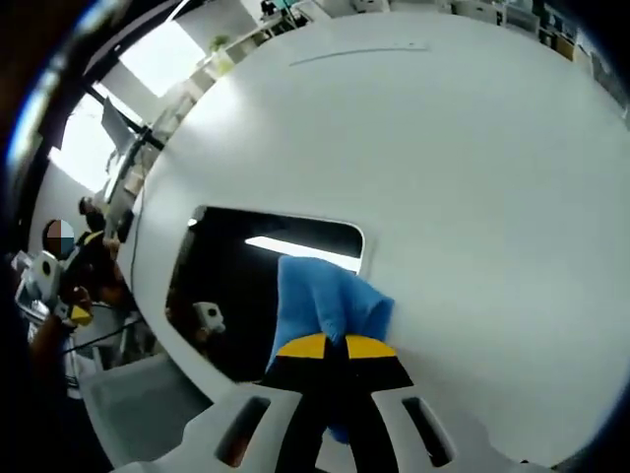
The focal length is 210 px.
From the viewpoint of this photo, the surface at 305,214 is 178 mm away.
The extra depth of the surface at 319,355 over the surface at 414,394 is 28 mm.
Looking through the camera, the surface at 171,282 is about 217 mm away.
The surface at 178,144 sits deeper in the scene than the surface at 160,291, by 181 mm.
From the surface at 160,291 to the surface at 171,282 it is 48 mm.
The camera sees the surface at 312,208 at a depth of 177 mm.
The direct distance between the surface at 414,394 and the surface at 312,208 works out to 155 mm.
